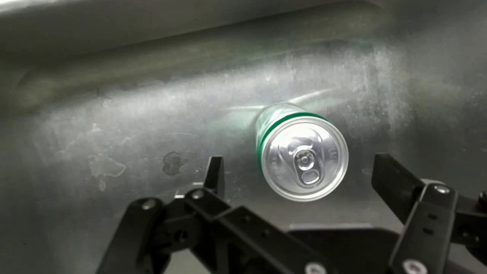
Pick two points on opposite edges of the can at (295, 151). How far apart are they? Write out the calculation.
Actual size ~ 5.5 cm
Edge pixels: (257, 154), (347, 149)
Size in the image = sqrt((347 - 257)**2 + (154 - 149)**2) = 90 px
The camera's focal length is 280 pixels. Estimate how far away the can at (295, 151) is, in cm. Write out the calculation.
Depth = focal length * actual size / size in the image = 280 * 5.5 / 90 = 17.1 cm
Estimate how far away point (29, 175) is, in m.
0.26
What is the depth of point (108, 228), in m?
0.28
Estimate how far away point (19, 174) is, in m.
0.24
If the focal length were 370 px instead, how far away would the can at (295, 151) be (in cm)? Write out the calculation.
Depth = focal length * actual size / size in the image = 370 * 5.5 / 90 = 22.6 cm
